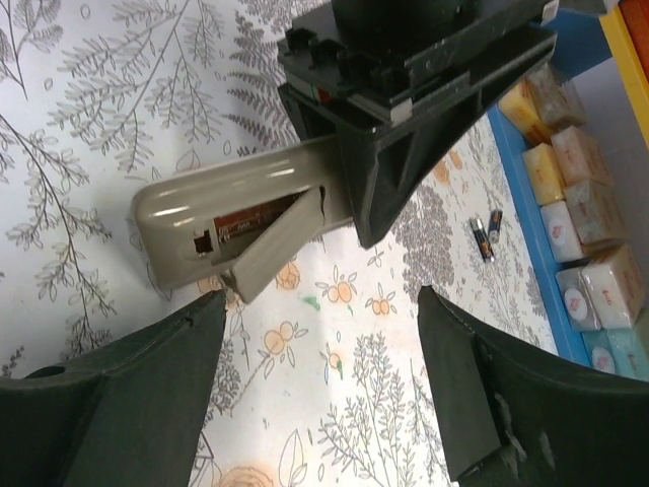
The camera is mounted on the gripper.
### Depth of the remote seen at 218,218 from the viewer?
6.2in from the camera.

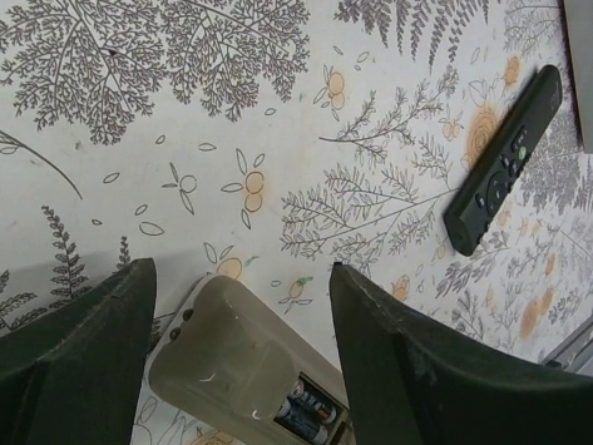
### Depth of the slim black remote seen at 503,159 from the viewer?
12.8in from the camera.

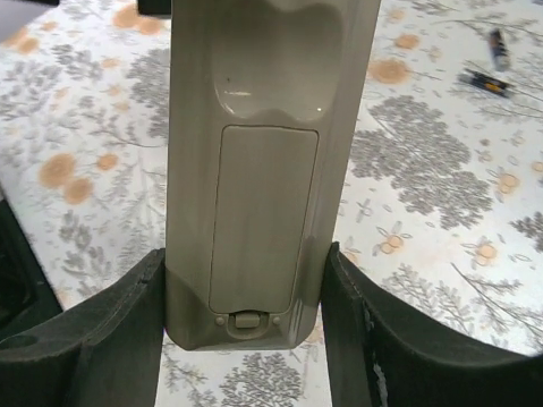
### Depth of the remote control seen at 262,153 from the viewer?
4.4in from the camera.

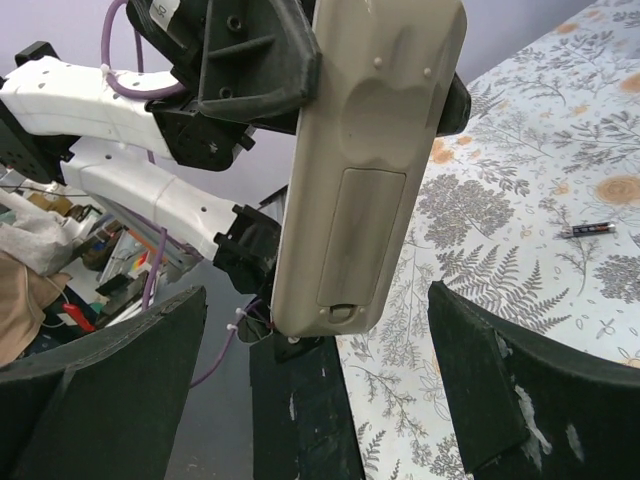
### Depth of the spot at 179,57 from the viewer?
10.6in from the camera.

